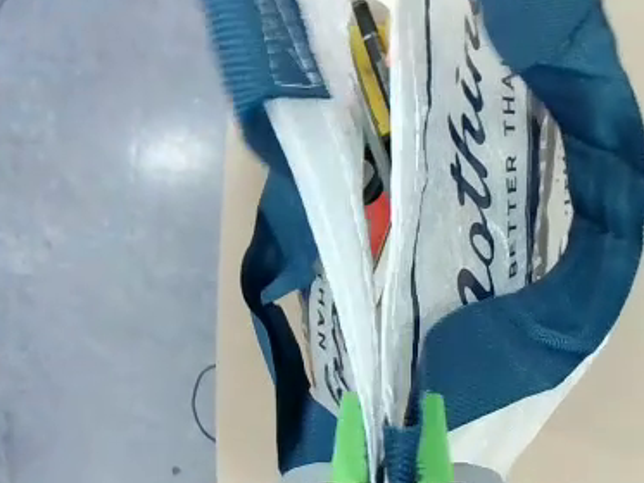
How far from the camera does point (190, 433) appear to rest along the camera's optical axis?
1450mm

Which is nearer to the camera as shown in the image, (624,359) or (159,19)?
(624,359)

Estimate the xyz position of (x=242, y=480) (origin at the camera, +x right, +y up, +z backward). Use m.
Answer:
(-0.064, -0.183, -0.458)

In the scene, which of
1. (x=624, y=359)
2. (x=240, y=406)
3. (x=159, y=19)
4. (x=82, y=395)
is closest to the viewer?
(x=624, y=359)

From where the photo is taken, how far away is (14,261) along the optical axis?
1.50m

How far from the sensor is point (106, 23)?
1337 millimetres

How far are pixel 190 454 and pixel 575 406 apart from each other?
1255mm

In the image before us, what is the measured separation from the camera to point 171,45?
1.31 meters

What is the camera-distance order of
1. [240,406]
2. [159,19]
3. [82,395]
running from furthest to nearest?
[82,395]
[159,19]
[240,406]

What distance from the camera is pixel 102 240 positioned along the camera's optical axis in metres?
1.42

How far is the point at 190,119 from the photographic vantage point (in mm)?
1321

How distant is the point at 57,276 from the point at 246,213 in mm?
1222

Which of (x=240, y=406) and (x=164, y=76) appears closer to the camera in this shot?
(x=240, y=406)

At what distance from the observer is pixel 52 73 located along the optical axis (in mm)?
1390

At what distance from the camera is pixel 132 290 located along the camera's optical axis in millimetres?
1421

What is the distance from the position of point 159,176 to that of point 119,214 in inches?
5.46

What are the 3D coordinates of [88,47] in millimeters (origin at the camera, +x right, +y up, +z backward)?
(-555, 449, -1357)

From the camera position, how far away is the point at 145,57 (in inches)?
52.18

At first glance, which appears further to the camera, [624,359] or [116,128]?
[116,128]

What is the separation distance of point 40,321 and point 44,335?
3.7cm

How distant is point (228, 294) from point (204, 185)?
3.087 ft

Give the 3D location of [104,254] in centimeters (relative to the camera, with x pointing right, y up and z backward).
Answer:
(-51.6, -3.0, -142.4)

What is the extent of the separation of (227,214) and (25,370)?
139.8 cm
